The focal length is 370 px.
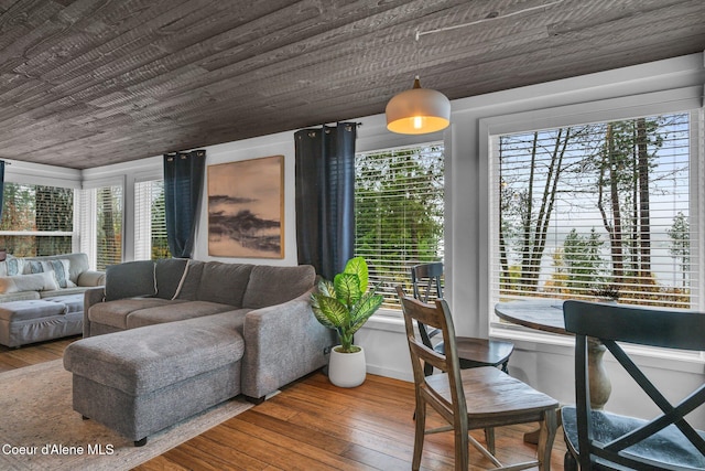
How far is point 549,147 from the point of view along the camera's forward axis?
2719 mm

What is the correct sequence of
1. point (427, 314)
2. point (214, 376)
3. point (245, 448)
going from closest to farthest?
point (427, 314) → point (245, 448) → point (214, 376)

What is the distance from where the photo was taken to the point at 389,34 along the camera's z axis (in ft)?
6.53

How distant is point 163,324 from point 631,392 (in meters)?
3.27

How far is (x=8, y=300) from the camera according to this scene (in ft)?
14.0

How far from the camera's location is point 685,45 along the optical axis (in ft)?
7.02

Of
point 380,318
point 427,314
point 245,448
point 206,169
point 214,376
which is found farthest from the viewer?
point 206,169

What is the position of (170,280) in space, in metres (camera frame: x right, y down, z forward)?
(-2.07, 0.51, 4.24)

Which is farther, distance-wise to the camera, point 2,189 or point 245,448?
point 2,189

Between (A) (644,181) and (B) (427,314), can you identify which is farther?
(A) (644,181)

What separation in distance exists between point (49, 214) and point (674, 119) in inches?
292

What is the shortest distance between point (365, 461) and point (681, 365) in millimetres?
1985

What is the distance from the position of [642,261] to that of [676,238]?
23 centimetres

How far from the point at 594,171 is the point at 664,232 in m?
0.56

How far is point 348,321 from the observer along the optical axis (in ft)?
9.82

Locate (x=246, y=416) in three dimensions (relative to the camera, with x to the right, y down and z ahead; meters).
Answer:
(-0.72, 1.22, 2.52)

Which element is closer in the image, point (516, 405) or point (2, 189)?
point (516, 405)

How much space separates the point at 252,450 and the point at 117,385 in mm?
854

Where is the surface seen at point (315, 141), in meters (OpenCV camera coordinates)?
(-0.35, -0.90, 3.60)

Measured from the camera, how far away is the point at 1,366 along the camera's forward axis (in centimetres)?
340

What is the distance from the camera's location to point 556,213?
268cm

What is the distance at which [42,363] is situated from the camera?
3.50 meters

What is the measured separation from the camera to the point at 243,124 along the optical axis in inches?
144
